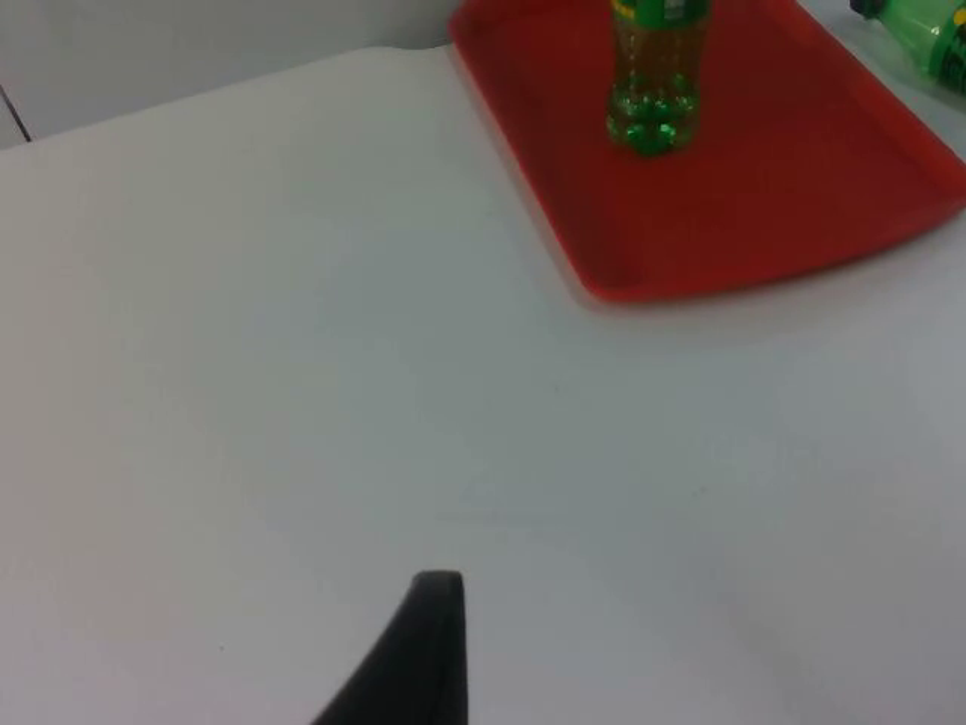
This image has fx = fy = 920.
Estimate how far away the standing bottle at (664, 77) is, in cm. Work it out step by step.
Physical size ≈ 5.5 cm
Edge pixels: (615, 75), (700, 79)
Size in pixels = √((700 − 615)² + (79 − 75)²) = 85 px
Depth = focal length × physical size / size in pixels = 920 × 5.5 / 85 = 59.5 cm
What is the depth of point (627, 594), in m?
0.43
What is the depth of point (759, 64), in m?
0.69
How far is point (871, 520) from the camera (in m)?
0.44
